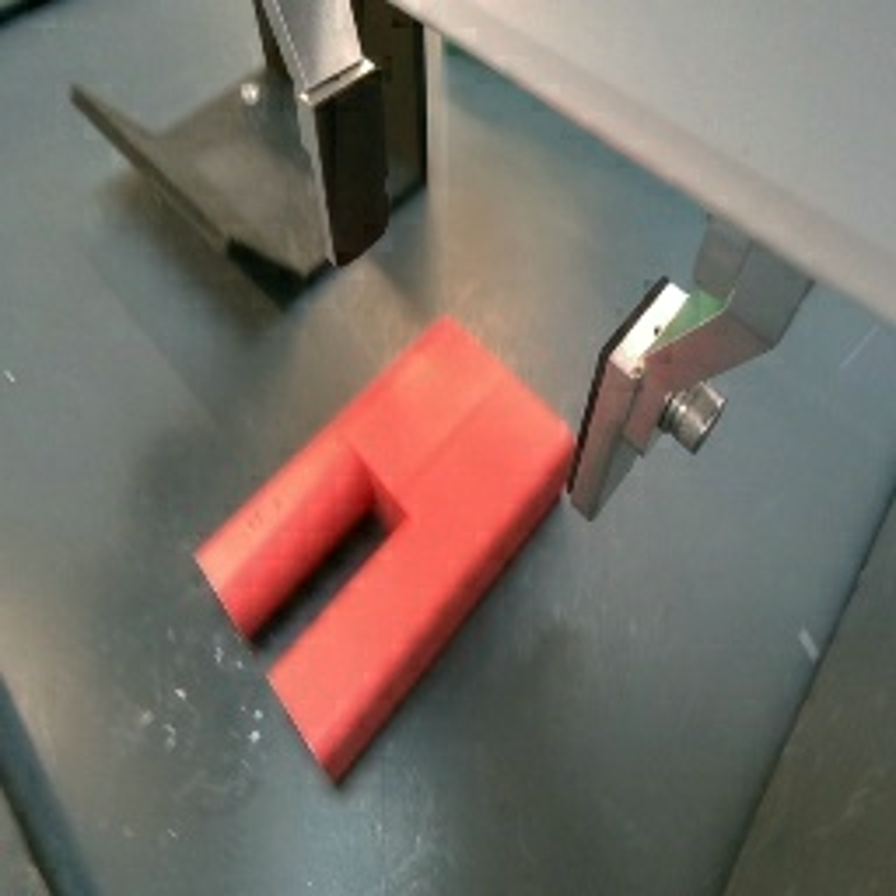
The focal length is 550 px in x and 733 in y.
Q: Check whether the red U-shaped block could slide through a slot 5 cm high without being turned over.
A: yes
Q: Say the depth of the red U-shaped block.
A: approx. 16.5 cm
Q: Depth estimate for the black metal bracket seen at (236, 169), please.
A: approx. 26.0 cm
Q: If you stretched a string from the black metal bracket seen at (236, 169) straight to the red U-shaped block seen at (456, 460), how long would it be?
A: approx. 17.4 cm
